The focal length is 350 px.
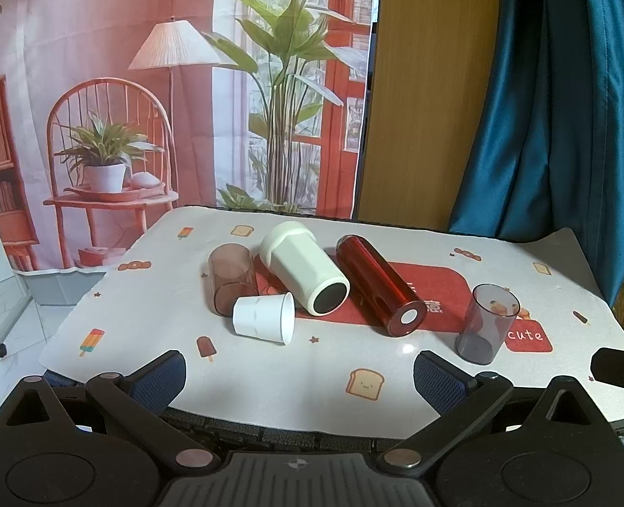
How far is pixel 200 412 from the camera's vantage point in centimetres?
34.1

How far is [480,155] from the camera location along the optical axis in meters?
0.658

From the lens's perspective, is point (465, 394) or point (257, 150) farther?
point (257, 150)

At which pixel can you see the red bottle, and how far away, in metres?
(378, 290), 0.488 metres

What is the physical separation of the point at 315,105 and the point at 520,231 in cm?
58.8

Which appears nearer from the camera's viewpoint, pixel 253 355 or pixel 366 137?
pixel 253 355

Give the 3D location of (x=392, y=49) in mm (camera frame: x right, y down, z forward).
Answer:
(193, -487, 730)

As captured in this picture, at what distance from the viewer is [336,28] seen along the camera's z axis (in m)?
0.741

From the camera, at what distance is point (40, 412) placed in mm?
68

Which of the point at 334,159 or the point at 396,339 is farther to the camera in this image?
the point at 334,159

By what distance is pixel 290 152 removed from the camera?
901 mm

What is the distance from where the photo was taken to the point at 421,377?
0.415ft

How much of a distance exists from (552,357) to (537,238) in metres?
0.396

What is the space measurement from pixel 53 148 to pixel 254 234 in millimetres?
698

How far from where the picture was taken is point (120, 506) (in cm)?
3.9

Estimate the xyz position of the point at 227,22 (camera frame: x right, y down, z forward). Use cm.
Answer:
(-19.8, -55.9, 70.5)

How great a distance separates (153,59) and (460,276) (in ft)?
2.815

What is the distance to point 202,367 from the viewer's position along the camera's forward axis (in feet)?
1.297

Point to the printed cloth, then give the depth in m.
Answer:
(257, 375), 0.395 m

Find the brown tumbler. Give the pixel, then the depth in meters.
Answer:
(231, 283), 0.455 meters

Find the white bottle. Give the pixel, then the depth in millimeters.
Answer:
[302,271], 478 millimeters
